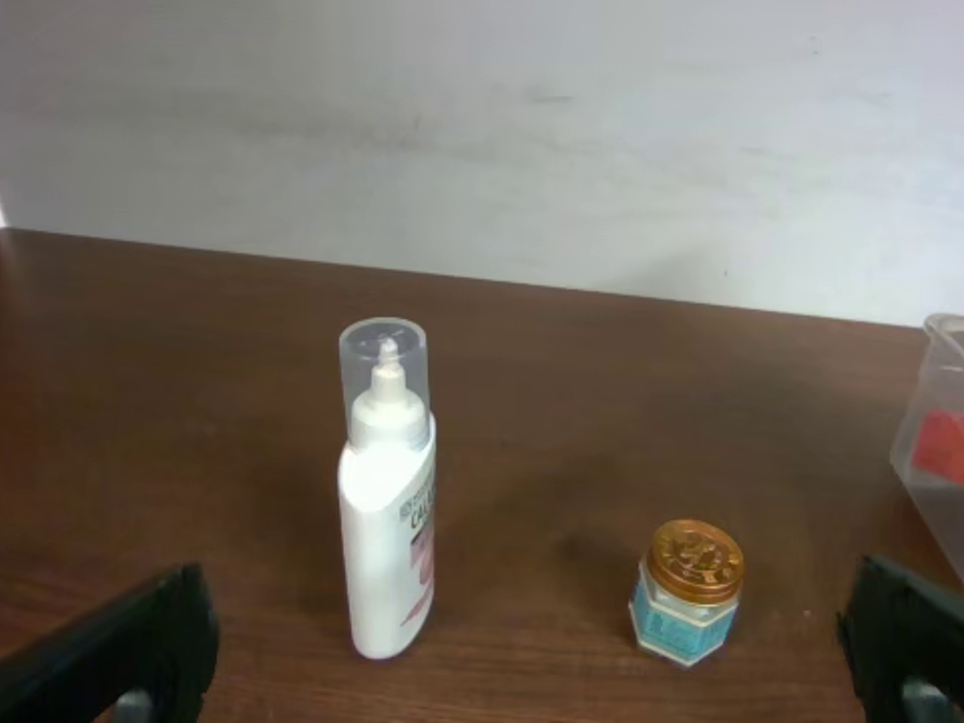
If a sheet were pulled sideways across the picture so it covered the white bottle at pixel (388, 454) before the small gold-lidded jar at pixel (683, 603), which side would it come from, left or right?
left
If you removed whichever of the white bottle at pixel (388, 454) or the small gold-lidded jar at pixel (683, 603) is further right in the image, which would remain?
the white bottle
